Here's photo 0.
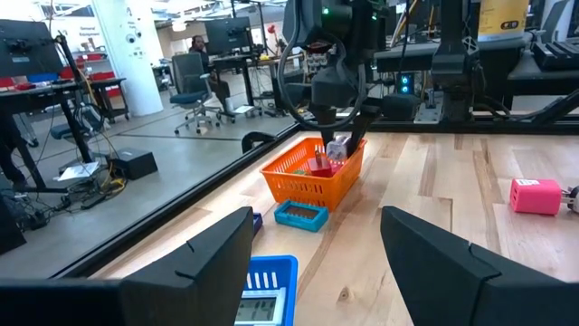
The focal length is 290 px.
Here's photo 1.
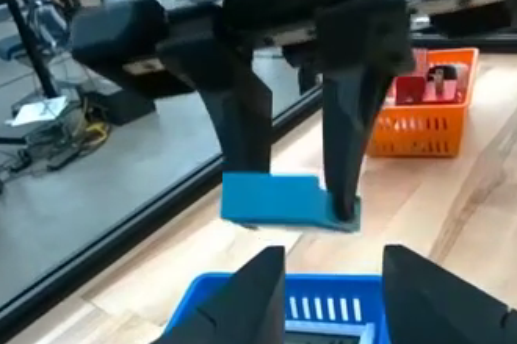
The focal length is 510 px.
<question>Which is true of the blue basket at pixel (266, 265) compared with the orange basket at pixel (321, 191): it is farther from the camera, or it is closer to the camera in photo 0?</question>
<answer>closer</answer>
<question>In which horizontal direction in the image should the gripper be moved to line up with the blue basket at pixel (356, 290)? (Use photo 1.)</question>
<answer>right</answer>
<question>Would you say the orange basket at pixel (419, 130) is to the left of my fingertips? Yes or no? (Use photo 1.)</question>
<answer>No.</answer>
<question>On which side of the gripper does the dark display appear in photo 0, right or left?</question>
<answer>left</answer>
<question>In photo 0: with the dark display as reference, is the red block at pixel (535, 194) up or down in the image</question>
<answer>up</answer>
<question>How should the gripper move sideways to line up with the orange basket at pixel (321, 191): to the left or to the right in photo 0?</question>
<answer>right</answer>
